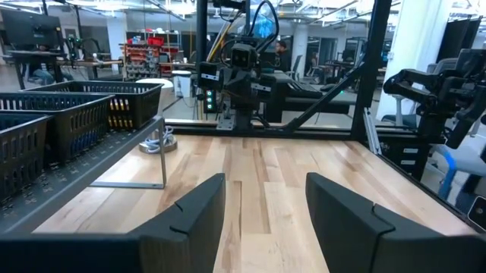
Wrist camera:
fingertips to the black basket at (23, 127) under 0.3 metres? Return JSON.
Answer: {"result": true}
